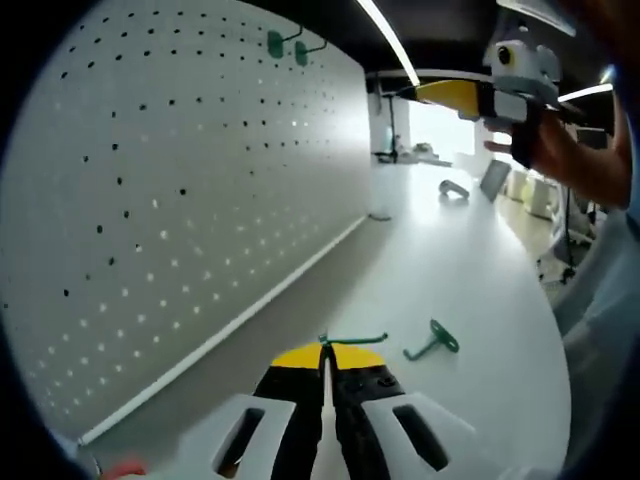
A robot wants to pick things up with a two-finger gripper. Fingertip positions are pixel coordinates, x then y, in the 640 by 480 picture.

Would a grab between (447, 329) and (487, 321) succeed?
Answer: No

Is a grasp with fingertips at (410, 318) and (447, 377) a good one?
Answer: No

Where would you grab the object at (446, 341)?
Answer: [[421, 314], [461, 370]]

